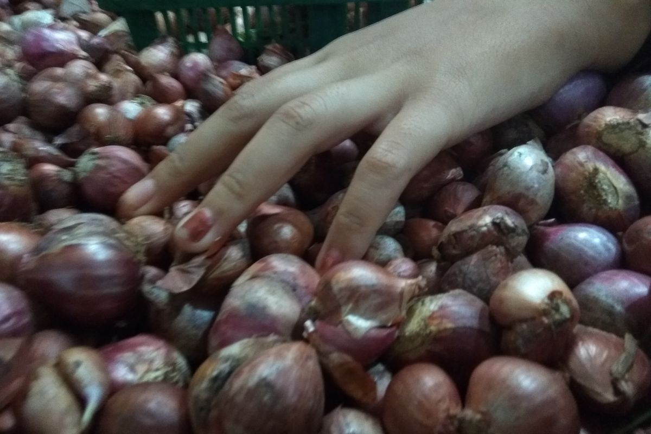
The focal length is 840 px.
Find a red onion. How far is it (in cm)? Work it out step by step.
Pixel: (84, 270)
Edges: (19, 270), (139, 271)
Apparent size = √((139 − 19)² + (271 − 270)²) = 120 px
Physical size ≈ 3.6 cm
Distance = focal length × physical size / apparent size = 840 × 3.6 / 120 = 25.2 cm
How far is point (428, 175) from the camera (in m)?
0.298
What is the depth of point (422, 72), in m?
0.308
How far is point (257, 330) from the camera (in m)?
0.236
